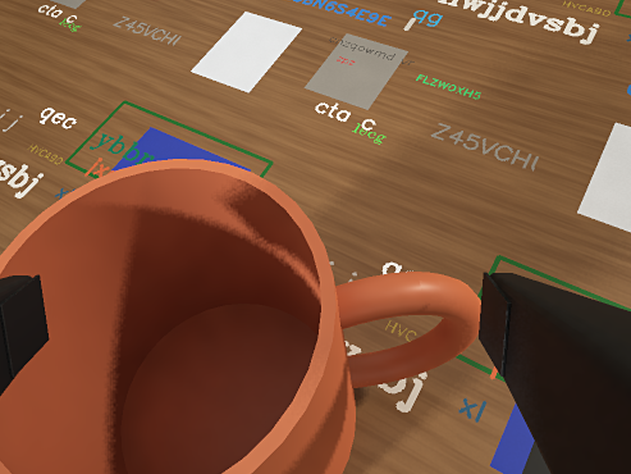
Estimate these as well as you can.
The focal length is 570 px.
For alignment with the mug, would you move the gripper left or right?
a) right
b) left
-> b) left
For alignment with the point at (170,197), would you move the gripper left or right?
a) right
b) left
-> b) left
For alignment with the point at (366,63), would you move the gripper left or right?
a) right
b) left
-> a) right
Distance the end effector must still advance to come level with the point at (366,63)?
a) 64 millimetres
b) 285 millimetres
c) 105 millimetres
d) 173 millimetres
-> d) 173 millimetres
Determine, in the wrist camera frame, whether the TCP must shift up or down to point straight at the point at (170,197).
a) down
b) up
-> b) up
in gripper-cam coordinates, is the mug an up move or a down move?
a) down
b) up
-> a) down
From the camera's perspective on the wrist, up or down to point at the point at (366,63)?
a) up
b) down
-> a) up
